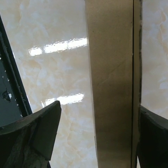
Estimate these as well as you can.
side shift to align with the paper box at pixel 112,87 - Right: 14 mm
